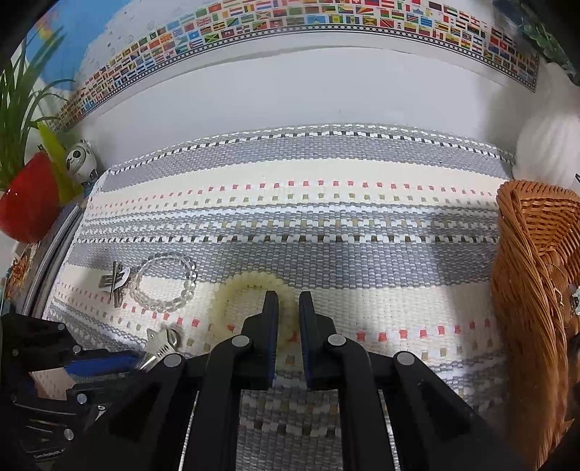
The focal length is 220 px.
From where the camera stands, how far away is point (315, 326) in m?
0.091

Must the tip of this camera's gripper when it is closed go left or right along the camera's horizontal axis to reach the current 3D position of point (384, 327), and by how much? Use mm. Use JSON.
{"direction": "right", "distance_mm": 53}

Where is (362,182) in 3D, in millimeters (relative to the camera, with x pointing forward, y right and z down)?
(178, 62, -50)

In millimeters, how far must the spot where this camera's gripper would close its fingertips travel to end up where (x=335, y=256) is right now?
43

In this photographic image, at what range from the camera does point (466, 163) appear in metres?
0.177

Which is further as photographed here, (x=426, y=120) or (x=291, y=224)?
(x=426, y=120)

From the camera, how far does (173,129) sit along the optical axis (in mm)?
259

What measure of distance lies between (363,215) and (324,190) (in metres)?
0.039

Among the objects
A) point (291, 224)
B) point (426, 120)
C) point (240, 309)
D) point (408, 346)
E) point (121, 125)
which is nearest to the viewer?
point (408, 346)

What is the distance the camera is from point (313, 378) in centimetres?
6.6

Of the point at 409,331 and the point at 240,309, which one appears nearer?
the point at 409,331

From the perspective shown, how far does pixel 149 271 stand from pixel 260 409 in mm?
139

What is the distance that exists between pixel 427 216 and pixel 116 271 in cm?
27.2

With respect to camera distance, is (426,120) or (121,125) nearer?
(426,120)

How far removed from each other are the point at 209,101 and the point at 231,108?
0.031 metres

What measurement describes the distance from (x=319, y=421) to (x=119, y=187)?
35.1 centimetres

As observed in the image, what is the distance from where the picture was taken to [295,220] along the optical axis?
0.550ft

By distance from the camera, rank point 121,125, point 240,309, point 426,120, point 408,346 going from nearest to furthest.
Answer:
point 408,346 → point 240,309 → point 426,120 → point 121,125

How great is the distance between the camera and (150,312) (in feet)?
0.453

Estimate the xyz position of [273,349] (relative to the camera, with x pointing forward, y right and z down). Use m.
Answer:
(0.077, -0.006, 0.041)

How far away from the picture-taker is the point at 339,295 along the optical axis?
130mm

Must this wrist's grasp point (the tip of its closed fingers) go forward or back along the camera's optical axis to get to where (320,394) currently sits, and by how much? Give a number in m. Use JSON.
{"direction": "back", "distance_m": 0.032}

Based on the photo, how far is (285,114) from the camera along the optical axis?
0.234 meters

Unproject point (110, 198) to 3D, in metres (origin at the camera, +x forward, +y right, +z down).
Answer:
(0.238, -0.256, -0.062)

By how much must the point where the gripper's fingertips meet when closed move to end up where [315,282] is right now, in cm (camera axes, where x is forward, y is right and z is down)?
(0.8, 1.5, -1.1)

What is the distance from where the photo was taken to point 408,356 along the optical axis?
0.214 ft

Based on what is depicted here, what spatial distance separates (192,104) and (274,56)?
123 millimetres
